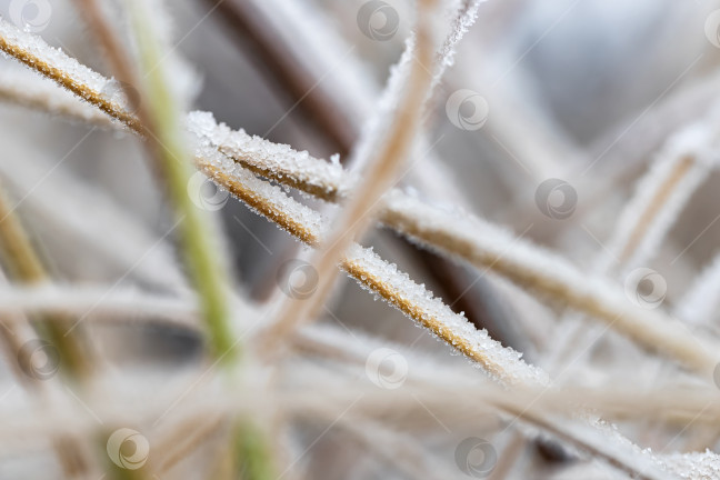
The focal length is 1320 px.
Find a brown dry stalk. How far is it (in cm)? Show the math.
Location: (361, 272)
Edges: (199, 161), (519, 381)
Size in pixels = sqrt((519 - 199)**2 + (381 - 161)**2) = 388 px
True size ~ 4.5 cm
Depth = focal length * true size / size in pixels = 1320 * 4.5 / 388 = 15.3 cm
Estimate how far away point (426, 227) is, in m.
0.17
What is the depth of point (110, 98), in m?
0.15
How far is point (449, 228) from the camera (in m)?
0.17
